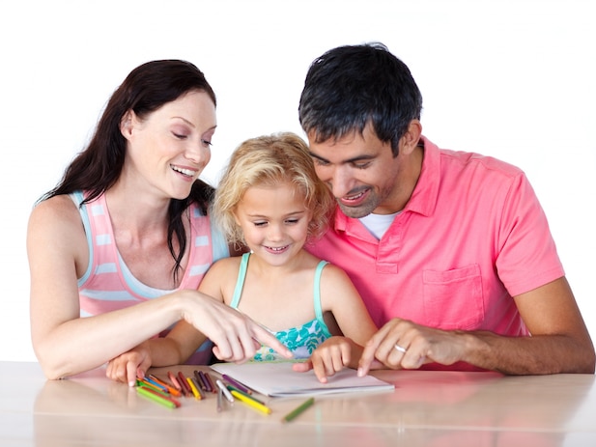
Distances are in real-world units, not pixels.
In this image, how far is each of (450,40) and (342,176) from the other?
262 centimetres

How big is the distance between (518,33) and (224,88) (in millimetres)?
1561

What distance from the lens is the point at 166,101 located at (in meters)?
2.25

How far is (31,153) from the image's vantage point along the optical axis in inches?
188

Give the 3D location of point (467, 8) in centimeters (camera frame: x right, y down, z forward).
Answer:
(88, -113, 449)

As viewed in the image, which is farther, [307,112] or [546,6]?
[546,6]

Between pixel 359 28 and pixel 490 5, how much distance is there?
69cm

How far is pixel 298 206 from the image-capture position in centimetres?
227

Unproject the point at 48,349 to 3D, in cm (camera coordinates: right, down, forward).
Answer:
(-56, 28, 194)

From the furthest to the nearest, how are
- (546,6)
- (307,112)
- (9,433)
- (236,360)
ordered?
(546,6)
(307,112)
(236,360)
(9,433)

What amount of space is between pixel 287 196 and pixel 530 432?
964 mm

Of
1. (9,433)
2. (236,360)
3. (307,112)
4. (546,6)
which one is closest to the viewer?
(9,433)

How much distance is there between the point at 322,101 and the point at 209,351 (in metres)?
0.77

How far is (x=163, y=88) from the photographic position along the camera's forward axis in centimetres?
225

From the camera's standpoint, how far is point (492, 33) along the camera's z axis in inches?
176

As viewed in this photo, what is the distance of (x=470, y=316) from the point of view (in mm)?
2366

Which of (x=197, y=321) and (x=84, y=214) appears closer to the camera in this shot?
(x=197, y=321)

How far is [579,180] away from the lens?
4536mm

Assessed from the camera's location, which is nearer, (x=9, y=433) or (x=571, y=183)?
(x=9, y=433)

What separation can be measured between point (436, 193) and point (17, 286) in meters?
3.29

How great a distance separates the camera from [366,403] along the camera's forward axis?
1.71 m

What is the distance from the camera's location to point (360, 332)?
2.26 metres

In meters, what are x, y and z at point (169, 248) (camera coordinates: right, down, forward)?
(-0.36, 0.07, 2.40)
